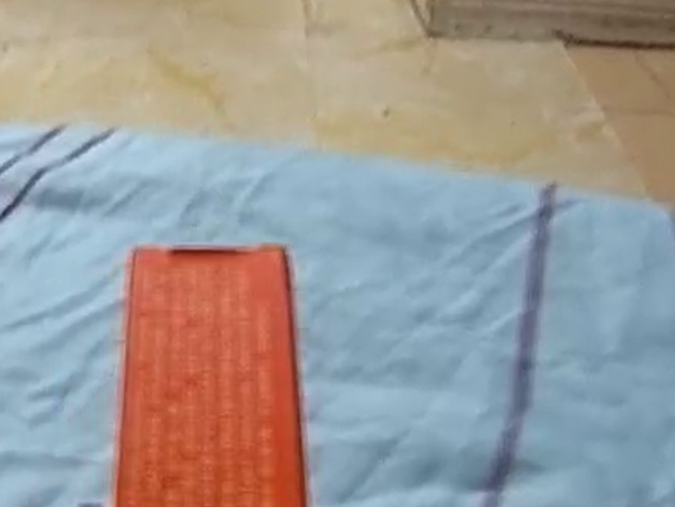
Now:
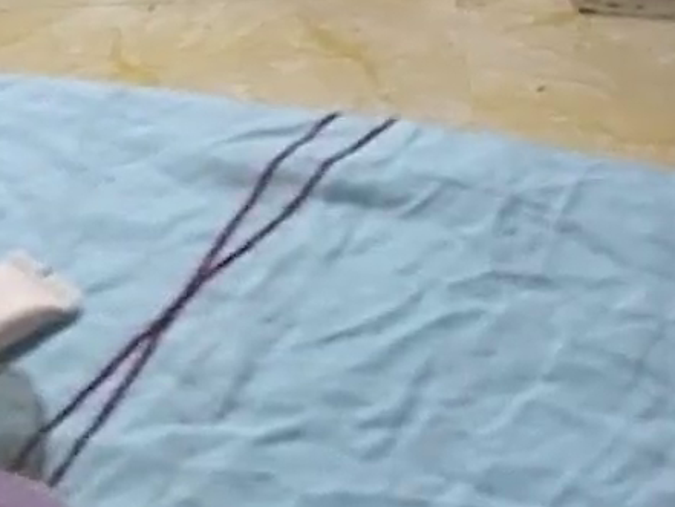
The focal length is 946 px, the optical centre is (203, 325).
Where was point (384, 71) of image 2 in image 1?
[231, 101]
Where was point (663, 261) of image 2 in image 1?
[337, 240]
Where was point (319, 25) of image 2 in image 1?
[168, 58]
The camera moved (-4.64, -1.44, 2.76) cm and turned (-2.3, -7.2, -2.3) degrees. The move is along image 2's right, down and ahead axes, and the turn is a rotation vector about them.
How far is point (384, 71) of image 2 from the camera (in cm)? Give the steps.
Match in image 1: (231, 101)
Lens distortion: too large to triangulate
Estimated depth ≈ 173.6 cm
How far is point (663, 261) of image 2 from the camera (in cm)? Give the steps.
Match in image 1: (337, 240)
Lens distortion: too large to triangulate
Estimated depth ≈ 21.8 cm
